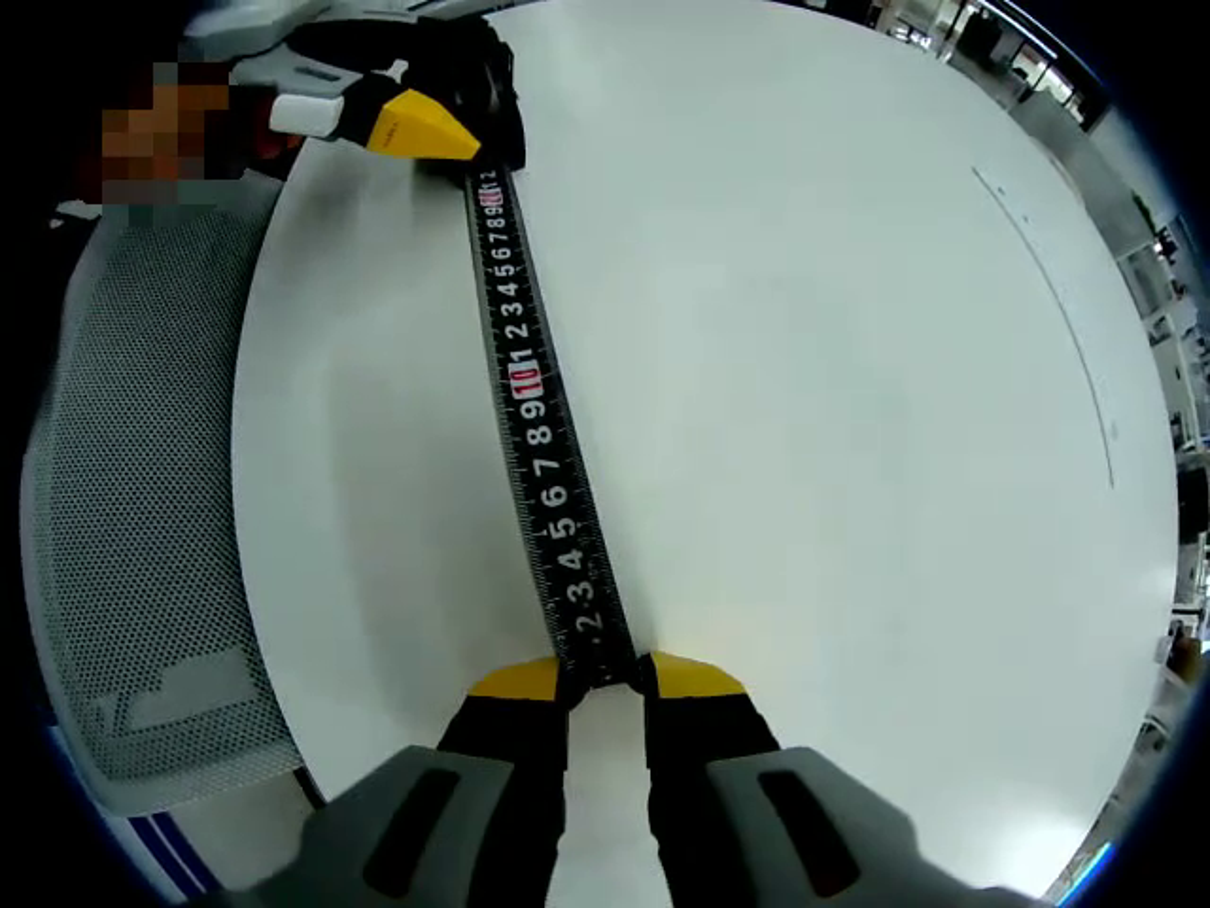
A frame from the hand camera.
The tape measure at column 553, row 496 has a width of 2.3 cm.
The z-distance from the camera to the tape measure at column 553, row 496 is 11.9 cm.
